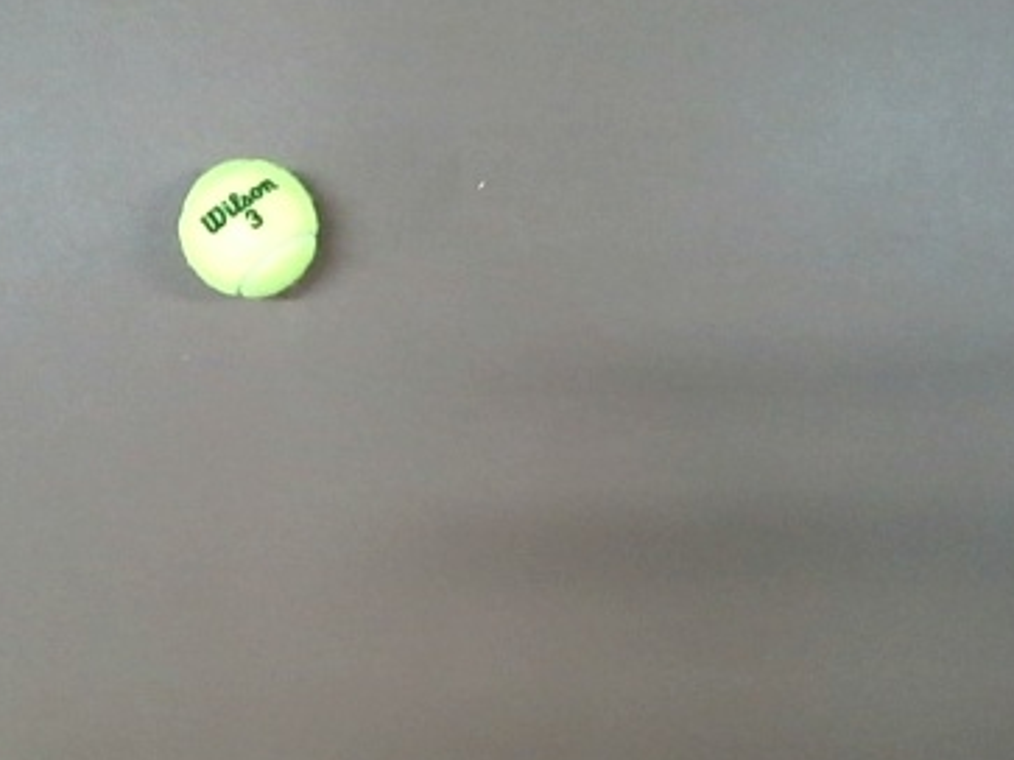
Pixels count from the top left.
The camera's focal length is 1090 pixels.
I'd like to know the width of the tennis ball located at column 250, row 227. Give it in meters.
~0.066m.
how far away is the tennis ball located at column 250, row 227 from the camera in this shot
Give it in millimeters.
~516mm.
